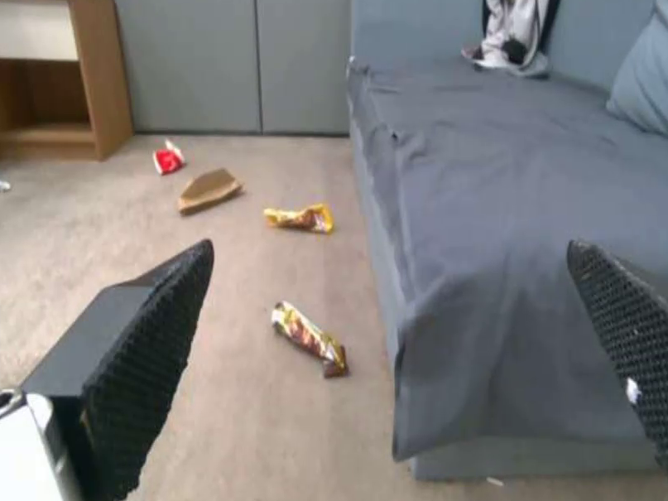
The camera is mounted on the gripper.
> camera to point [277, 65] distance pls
I'd estimate 179.1 centimetres.
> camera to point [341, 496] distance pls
I'd estimate 55.2 centimetres.
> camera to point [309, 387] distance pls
I'd estimate 70.8 centimetres.
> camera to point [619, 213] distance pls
I'd estimate 48.0 centimetres.
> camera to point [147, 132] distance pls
I'd estimate 187.1 centimetres.
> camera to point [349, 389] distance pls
I'd estimate 71.1 centimetres.
